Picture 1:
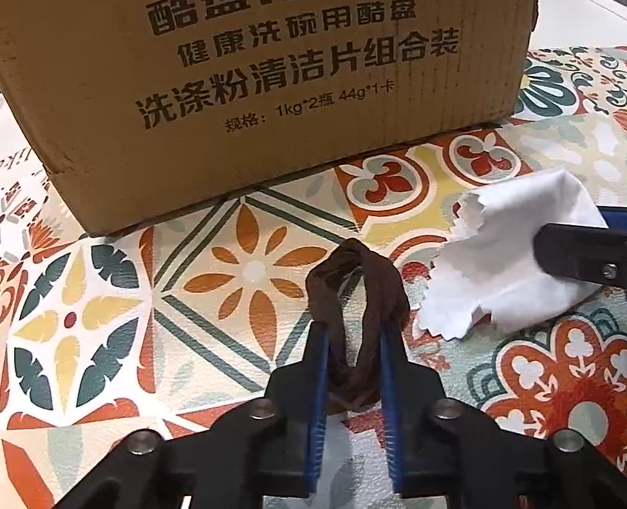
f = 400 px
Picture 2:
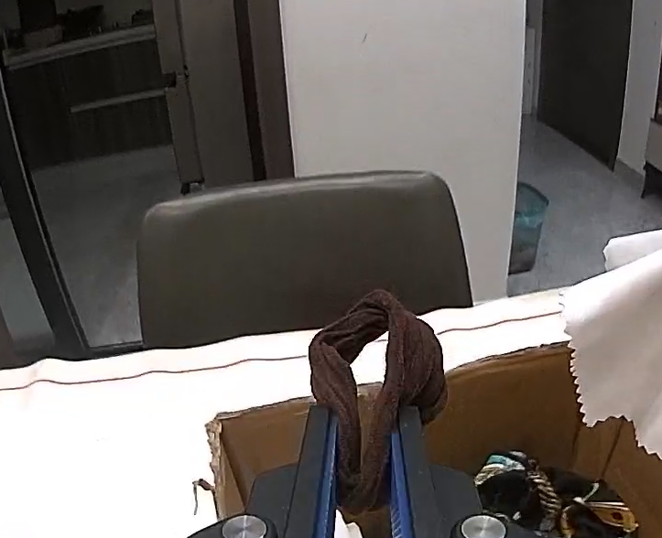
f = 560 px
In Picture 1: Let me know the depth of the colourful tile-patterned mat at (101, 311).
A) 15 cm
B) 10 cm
A)
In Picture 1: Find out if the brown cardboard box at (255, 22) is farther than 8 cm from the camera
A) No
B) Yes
B)
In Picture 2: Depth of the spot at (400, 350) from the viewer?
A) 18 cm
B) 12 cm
B)
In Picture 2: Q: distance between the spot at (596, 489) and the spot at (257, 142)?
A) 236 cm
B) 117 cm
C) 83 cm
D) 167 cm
B)
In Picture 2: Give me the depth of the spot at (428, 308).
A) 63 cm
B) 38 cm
A)
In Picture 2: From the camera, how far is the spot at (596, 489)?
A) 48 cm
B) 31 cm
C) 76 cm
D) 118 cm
B)
